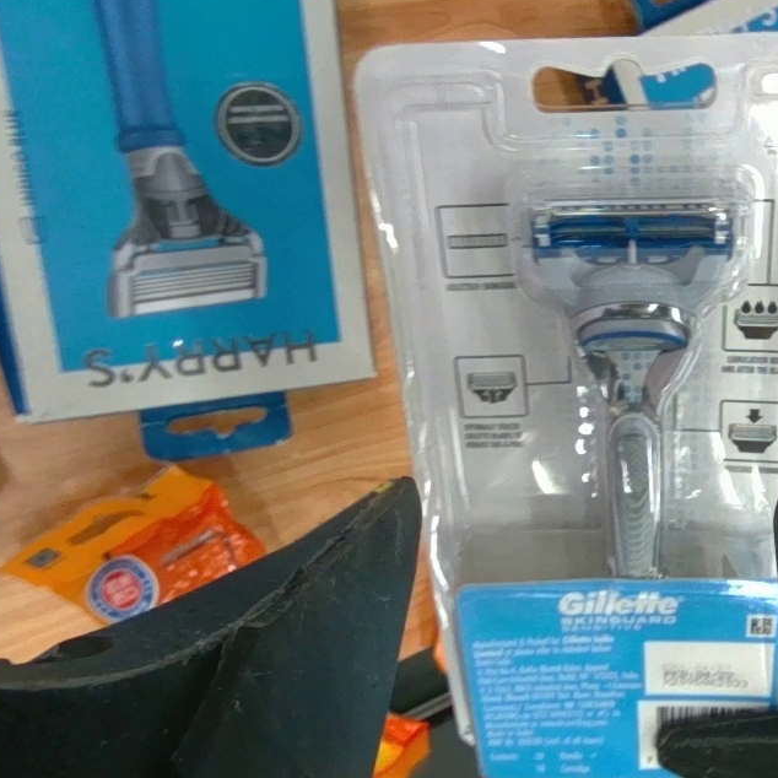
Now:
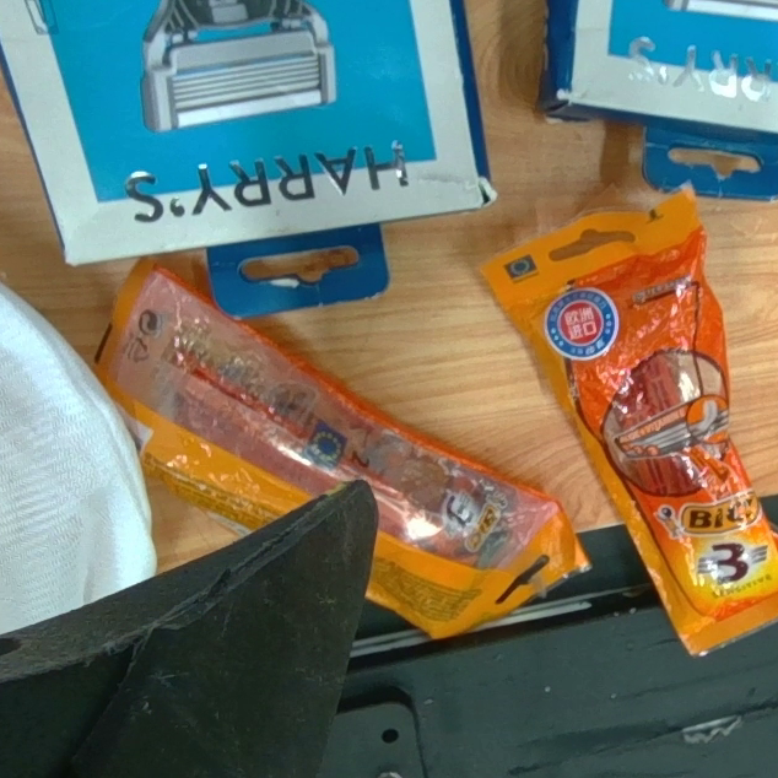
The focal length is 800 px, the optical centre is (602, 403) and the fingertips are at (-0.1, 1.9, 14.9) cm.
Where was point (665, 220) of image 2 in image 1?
[162, 496]
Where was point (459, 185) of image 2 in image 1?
out of view
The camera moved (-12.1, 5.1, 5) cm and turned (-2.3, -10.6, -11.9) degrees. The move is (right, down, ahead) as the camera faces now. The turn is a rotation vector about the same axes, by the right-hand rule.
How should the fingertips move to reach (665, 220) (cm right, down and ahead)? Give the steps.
Match in image 1: (162, 496)
Lens distortion: small
Corrected for the turn = (162, 496) rotated by (2.3, 10.6, 11.9) degrees = (333, 387)
Shift in x = 333 - 665 = -332 px
Pixels from centre = 333 - 602 = -269 px
Depth = (focal length * move right - pixels from centre * move ahead) / shift = (800 * (-12.1) - (-269) * 5) / (-332) = (-9680 - (-1345)) / (-332) = -8335 / (-332) = 25.1 cm
Right of the camera = (x - centre x) * depth / focal length = (665 - 602) * 25.1 / 800 = 2.0 cm
Down from the camera = (y - centre y) * depth / focal length = (220 - 403) * 25.1 / 800 = -5.7 cm
Offset = (right, down, depth) - fingertips = (2.0, -5.7, 25.1) - (-0.1, 1.9, 14.9) = (2.1, -7.6, 10.2) cm
Would closing now pinch that exact spot? no
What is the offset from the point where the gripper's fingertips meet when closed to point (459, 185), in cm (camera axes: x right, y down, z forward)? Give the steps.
Match in image 1: out of view, so can't triangulate
Depth: about 23.2 cm
Right of the camera = (x - centre x) * depth / focal length = (459 - 602) * 23.2 / 800 = -4.1 cm
Down from the camera = (y - centre y) * depth / focal length = (185 - 403) * 23.2 / 800 = -6.3 cm
Offset = (right, down, depth) - fingertips = (-4.1, -6.3, 23.2) - (-0.1, 1.9, 14.9) = (-4.0, -8.2, 8.3) cm
Would closing now pinch that exact spot? no
